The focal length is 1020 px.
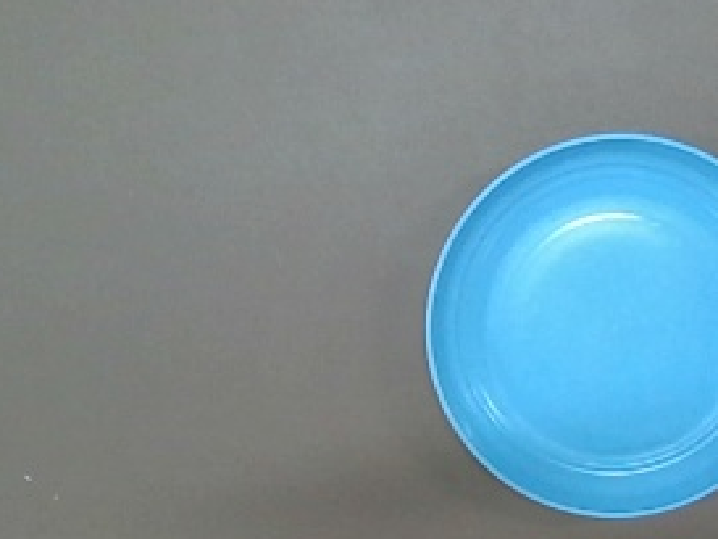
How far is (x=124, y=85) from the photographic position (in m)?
0.56

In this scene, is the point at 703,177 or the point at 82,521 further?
the point at 82,521

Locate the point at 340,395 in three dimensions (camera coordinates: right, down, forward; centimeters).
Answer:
(-0.9, 6.8, 55.0)

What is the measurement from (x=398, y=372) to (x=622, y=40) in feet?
0.68

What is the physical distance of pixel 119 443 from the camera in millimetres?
568

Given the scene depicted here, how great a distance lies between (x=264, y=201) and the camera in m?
0.55

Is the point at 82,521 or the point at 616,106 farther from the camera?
the point at 82,521

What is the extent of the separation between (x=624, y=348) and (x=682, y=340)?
31 mm

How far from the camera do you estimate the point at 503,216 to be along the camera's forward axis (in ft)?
1.71

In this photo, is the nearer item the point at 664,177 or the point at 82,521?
the point at 664,177

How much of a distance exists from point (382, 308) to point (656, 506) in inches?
6.98

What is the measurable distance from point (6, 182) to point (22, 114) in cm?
3.6

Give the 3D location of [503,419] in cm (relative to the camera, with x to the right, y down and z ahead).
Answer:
(7.6, 7.9, 52.9)

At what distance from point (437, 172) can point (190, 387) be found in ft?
0.57

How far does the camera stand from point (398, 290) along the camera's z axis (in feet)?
1.78

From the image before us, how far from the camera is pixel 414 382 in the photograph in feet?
1.79

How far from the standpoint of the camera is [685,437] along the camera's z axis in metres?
0.52

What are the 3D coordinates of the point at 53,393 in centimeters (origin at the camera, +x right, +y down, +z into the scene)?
(-16.0, 6.7, 57.1)

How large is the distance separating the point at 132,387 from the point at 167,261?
70 mm

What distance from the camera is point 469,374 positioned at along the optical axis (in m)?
0.53

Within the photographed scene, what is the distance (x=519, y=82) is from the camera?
530mm
